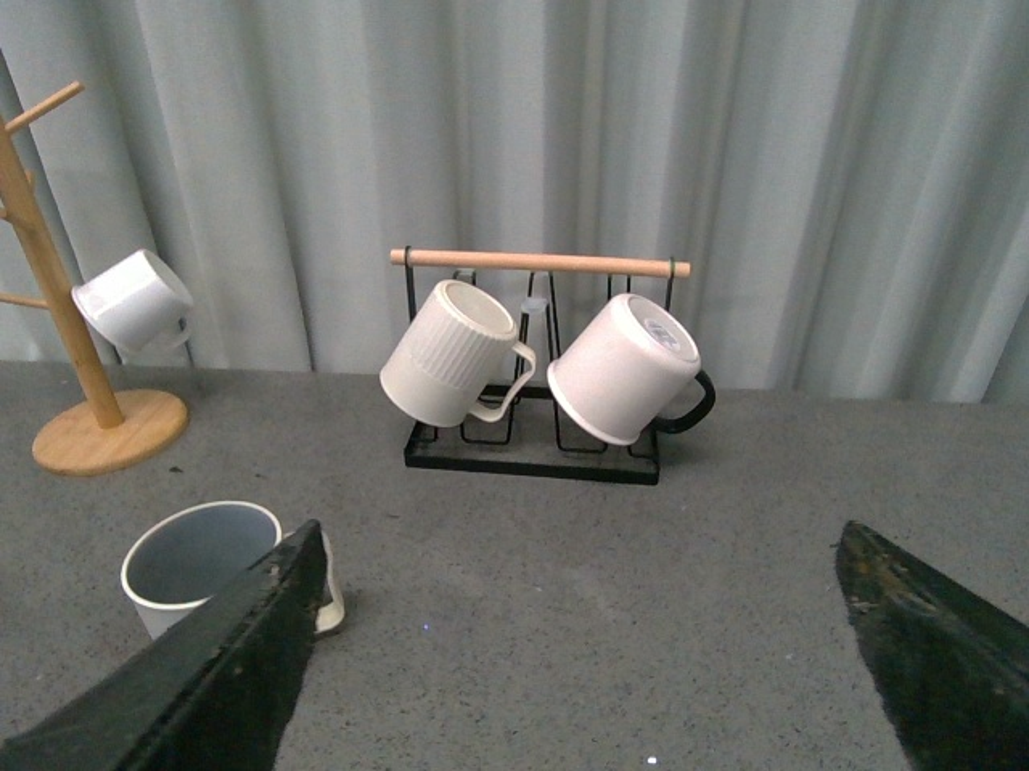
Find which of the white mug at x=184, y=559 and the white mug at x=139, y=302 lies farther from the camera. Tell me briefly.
Looks like the white mug at x=139, y=302.
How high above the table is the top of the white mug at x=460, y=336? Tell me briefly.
It reaches 161 millimeters.
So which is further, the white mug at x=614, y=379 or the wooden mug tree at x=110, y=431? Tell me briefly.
The wooden mug tree is further away.
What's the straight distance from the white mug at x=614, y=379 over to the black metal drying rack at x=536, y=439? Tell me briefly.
They're about 152 millimeters apart.
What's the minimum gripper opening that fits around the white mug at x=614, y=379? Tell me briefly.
I'd say 114 millimeters.
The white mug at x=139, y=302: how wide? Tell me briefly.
78 millimeters or so.
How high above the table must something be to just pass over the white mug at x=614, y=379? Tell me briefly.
It reaches 160 millimeters.
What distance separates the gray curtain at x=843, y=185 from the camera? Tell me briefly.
About 614 millimeters from the camera.
